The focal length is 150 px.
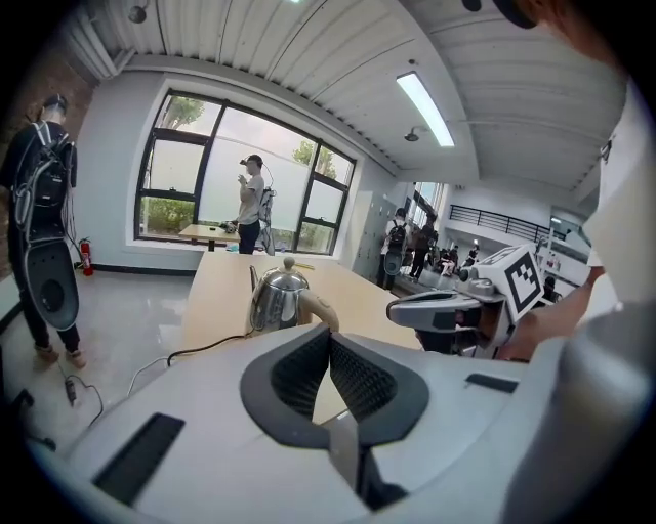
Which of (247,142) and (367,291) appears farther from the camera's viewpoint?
(247,142)

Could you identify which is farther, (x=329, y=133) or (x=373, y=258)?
(x=373, y=258)

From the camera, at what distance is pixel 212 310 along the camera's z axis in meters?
0.392

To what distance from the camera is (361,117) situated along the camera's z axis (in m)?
1.885

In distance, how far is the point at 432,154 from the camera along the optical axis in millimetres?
2231

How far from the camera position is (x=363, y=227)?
2757mm

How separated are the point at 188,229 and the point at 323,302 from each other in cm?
189.5

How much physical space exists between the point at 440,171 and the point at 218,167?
406.4 cm

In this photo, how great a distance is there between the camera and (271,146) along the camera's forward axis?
6.743 feet

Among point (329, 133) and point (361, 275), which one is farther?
point (361, 275)

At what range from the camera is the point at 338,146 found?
2.561 m

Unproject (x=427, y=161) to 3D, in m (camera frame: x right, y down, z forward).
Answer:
(2.015, -1.987, 2.528)

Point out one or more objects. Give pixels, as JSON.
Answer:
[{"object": "big windows", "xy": [189, 169]}, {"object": "long lamp", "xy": [424, 94]}]

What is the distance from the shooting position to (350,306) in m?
0.656

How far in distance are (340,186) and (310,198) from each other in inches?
29.19

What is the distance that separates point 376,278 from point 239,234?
2914mm

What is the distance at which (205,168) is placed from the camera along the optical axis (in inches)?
63.07

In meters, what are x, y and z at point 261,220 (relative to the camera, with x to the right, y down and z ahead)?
(-0.779, -0.445, 1.698)
